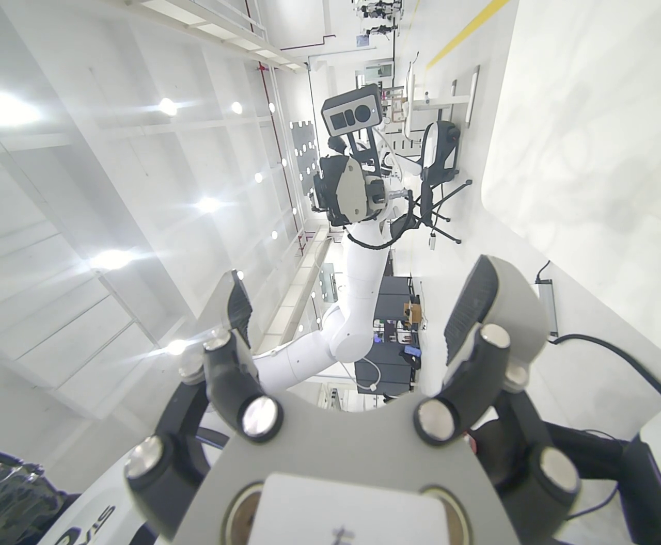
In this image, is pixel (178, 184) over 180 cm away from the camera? Yes.
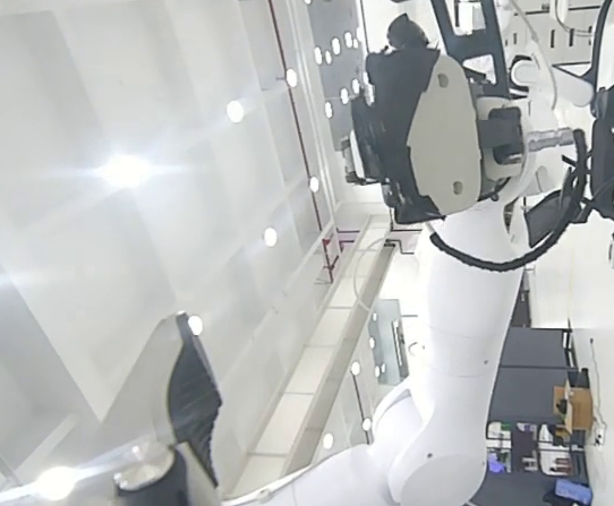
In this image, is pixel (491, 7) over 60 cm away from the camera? No.
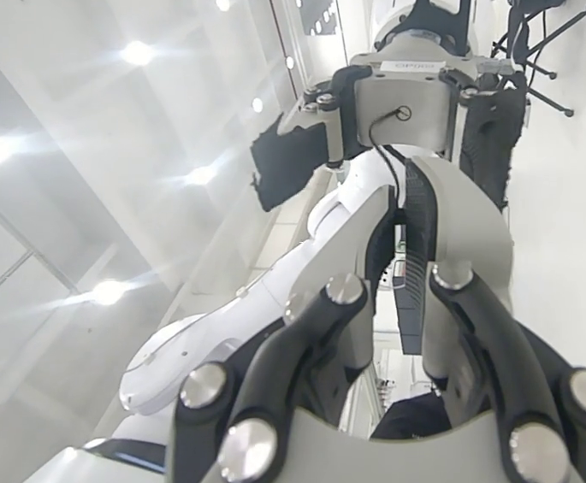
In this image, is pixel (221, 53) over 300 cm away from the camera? Yes.
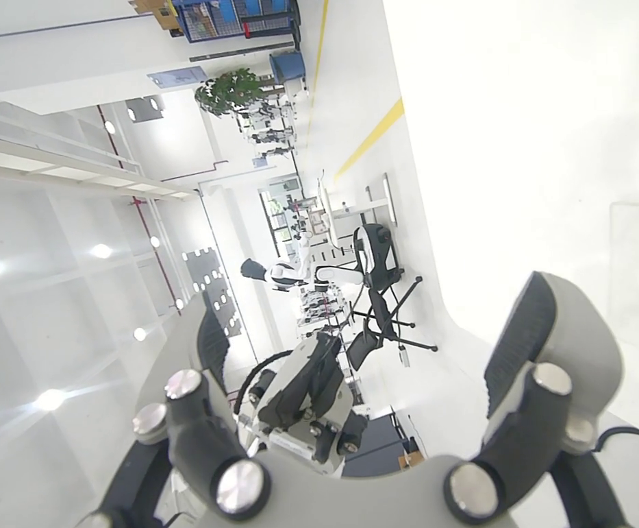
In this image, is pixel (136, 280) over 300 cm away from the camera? Yes.
